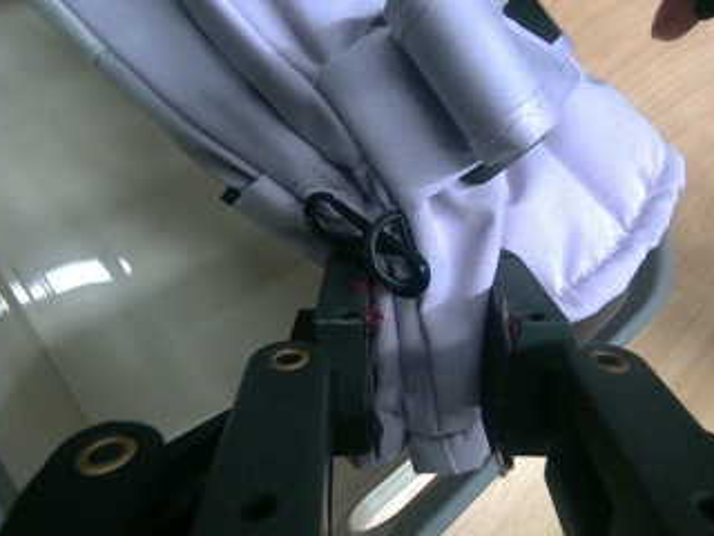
Tell me how much more distant the spot at pixel 657,175 is than the spot at pixel 342,389.
A: 3 centimeters
B: 5 centimeters
C: 2 centimeters
D: 7 centimeters
Answer: A: 3 centimeters
From where this photo was taken, how far away is the black clip located at 375,240?
A: 18 centimeters
B: 9 centimeters
Answer: B: 9 centimeters
Which is nearer in depth, the spot at pixel 476,65 or the spot at pixel 561,222?
A: the spot at pixel 561,222
B: the spot at pixel 476,65
Answer: B: the spot at pixel 476,65
Is the spot at pixel 487,101 set back farther from the camera than the spot at pixel 612,479?
A: No
B: Yes
Answer: B: Yes
